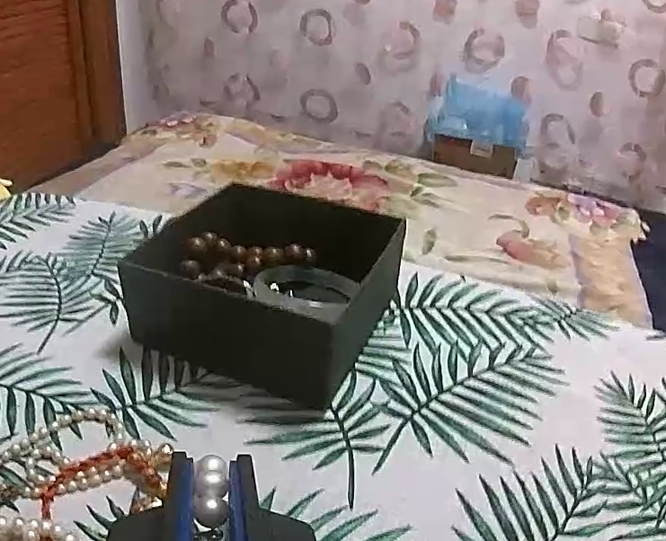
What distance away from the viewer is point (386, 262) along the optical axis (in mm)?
317

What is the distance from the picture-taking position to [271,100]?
2203 millimetres

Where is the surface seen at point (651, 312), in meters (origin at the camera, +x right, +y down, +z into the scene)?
(0.628, 0.059, 0.951)

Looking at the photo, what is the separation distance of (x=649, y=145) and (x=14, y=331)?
7.089 feet

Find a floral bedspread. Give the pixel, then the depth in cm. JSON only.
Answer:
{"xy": [395, 189], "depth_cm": 127.9}

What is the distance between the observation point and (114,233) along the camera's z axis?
0.43 meters

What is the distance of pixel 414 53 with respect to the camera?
199.3cm

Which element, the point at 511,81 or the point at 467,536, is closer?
the point at 467,536

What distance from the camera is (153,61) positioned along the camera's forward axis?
7.292 feet

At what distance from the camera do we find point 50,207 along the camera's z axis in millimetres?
469

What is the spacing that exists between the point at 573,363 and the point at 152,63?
2.32 meters

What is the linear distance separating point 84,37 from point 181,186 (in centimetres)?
53.1

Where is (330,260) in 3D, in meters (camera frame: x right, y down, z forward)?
(-0.002, -0.007, 0.375)

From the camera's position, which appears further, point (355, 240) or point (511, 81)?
point (511, 81)

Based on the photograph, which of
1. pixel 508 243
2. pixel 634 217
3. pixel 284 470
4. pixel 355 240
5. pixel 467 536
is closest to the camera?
pixel 467 536

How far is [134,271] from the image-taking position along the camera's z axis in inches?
11.08

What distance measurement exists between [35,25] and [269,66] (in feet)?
3.82

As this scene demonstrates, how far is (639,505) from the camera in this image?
23.7 centimetres
